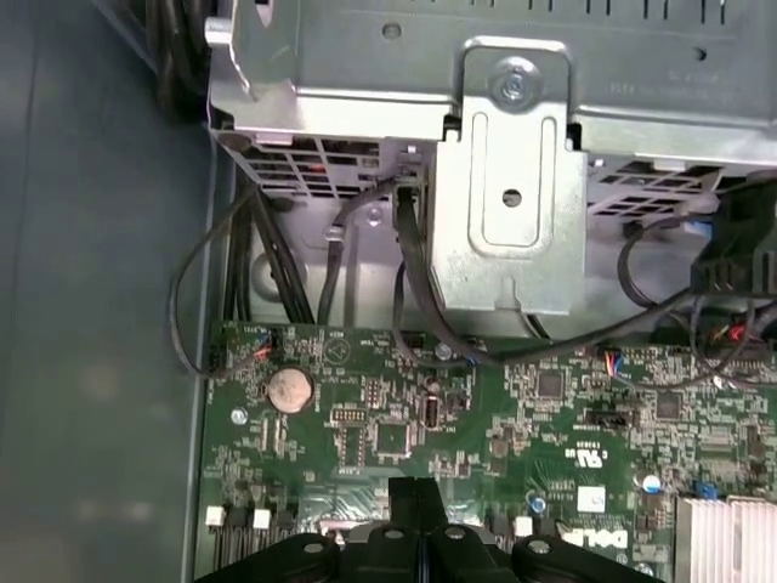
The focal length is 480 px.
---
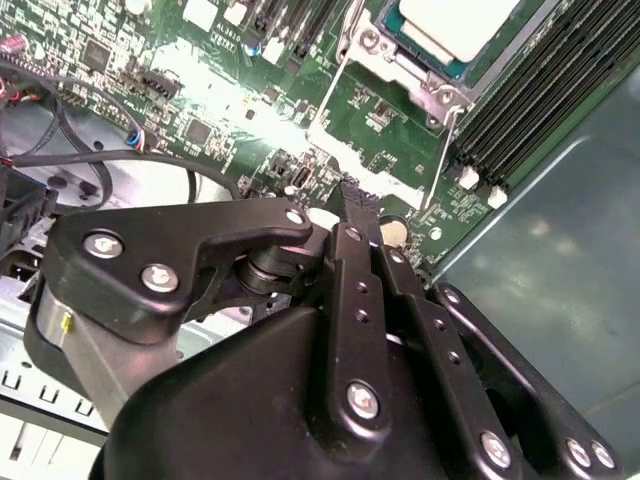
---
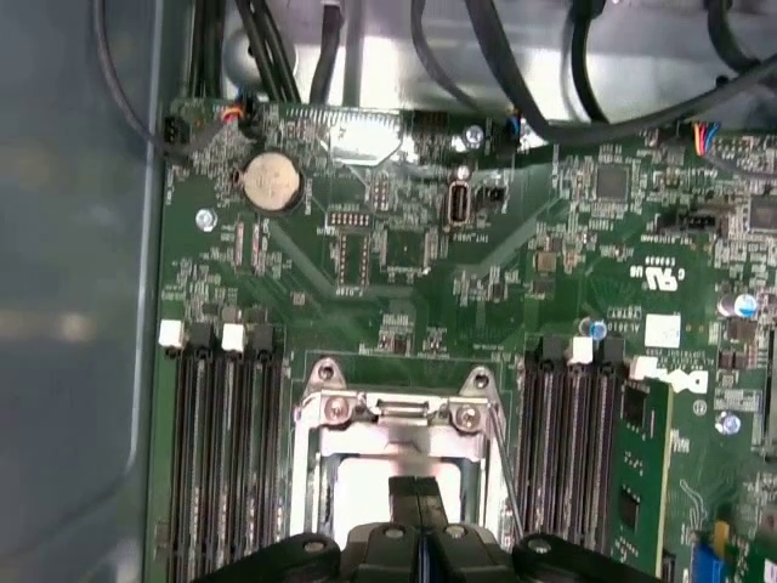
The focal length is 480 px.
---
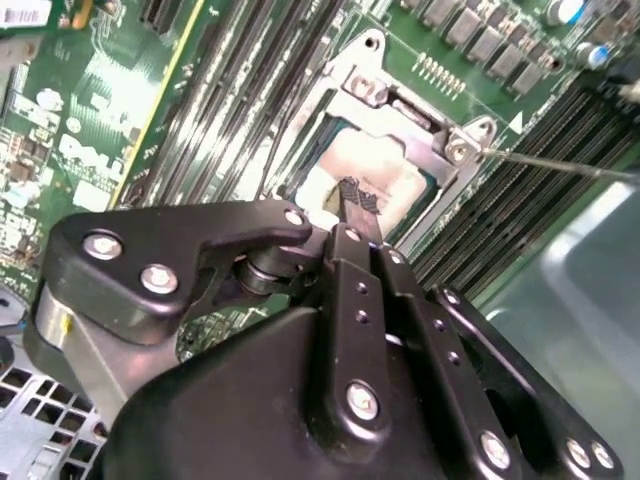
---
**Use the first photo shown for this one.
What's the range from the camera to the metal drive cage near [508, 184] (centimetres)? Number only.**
15.0

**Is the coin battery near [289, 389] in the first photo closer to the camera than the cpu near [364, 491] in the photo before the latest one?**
No

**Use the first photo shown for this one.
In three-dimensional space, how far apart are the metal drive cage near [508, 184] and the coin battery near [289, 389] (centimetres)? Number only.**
13.4

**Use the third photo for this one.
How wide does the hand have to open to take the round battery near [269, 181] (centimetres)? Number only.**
2.0

